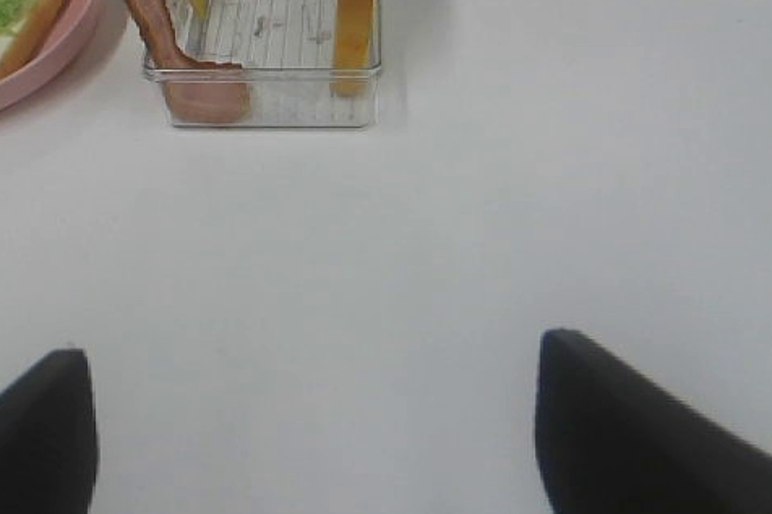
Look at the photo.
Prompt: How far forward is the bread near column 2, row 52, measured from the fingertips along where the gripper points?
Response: Around 384 mm.

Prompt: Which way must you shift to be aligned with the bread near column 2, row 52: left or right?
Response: Left.

